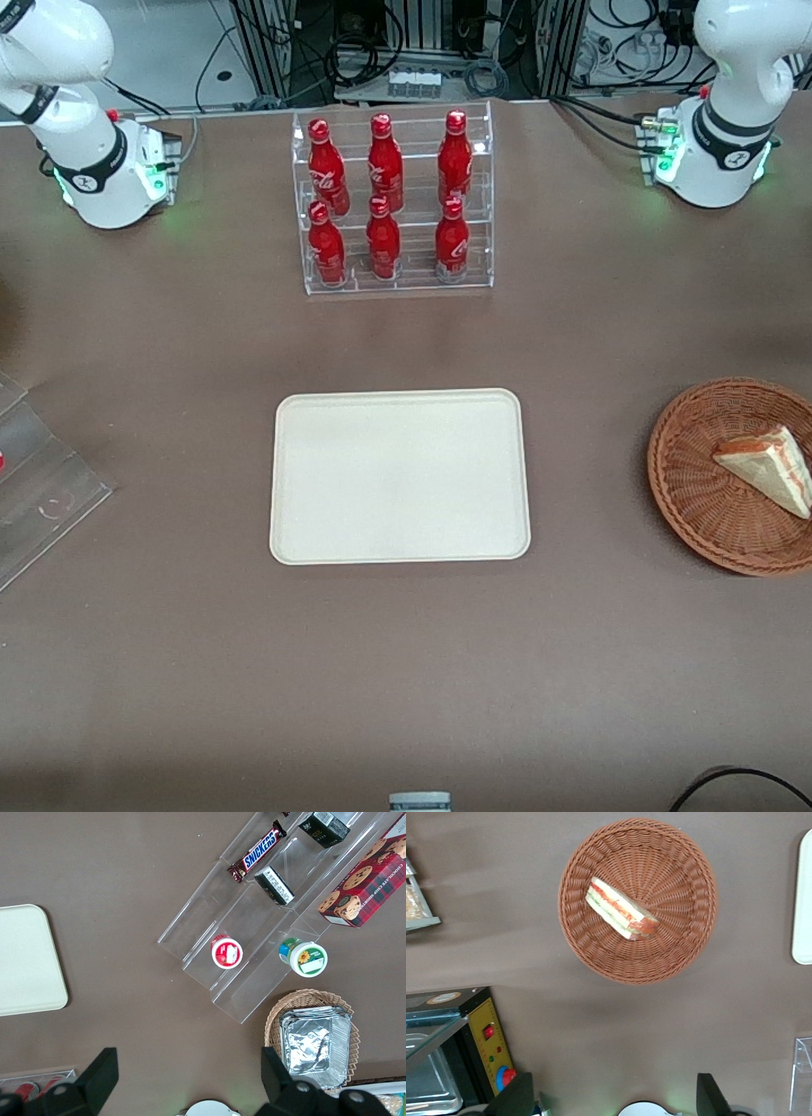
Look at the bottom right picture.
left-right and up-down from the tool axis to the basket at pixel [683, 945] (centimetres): right: 10.5 and up: 7.1
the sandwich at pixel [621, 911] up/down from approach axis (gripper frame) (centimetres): up: 12.8
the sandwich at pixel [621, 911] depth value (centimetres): 46.6
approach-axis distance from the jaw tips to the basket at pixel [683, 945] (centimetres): 41.6
